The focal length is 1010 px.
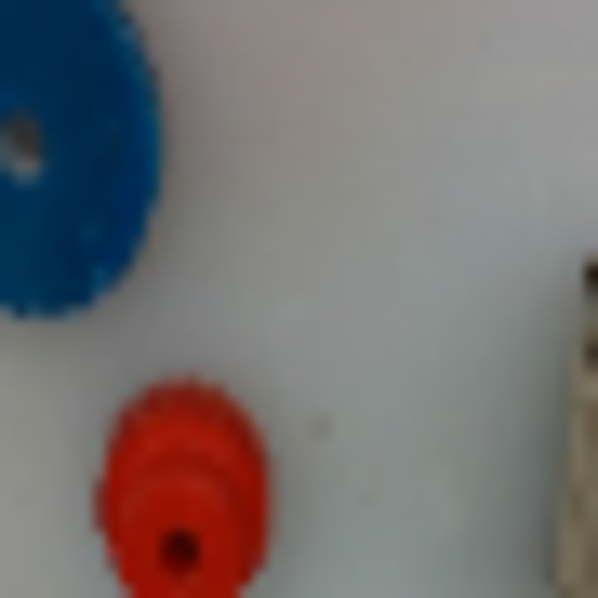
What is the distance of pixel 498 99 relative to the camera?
0.26 meters

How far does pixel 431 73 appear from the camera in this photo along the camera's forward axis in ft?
0.85

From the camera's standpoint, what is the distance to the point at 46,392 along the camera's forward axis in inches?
11.03

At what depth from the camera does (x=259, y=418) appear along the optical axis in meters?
0.28

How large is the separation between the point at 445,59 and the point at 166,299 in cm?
9.8

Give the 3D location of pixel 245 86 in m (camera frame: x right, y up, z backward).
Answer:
(-0.014, 0.055, -0.261)

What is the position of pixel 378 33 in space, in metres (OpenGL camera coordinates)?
(0.021, 0.069, -0.258)

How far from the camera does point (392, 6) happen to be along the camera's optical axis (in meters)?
0.26

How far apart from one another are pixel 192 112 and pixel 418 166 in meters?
0.06

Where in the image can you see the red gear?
(179, 498)

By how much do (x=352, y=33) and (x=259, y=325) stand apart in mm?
82

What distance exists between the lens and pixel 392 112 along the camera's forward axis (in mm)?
262

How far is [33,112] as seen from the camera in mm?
248

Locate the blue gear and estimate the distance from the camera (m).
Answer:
[19,126], 0.249 m

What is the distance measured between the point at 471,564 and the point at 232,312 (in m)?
0.10

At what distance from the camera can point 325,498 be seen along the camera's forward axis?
11.30 inches
